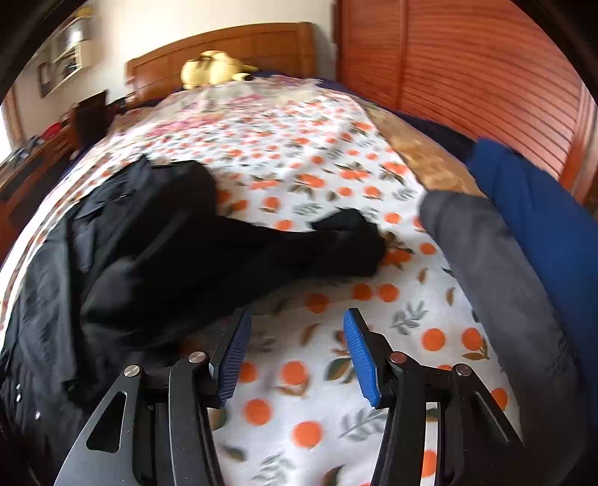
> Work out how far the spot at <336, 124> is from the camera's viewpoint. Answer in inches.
20.2 inches.
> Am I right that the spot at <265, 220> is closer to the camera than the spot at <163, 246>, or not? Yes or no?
No.
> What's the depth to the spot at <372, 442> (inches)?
5.6 inches.
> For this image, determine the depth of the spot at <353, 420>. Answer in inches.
6.3 inches.
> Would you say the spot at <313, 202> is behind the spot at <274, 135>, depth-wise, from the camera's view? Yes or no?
No.
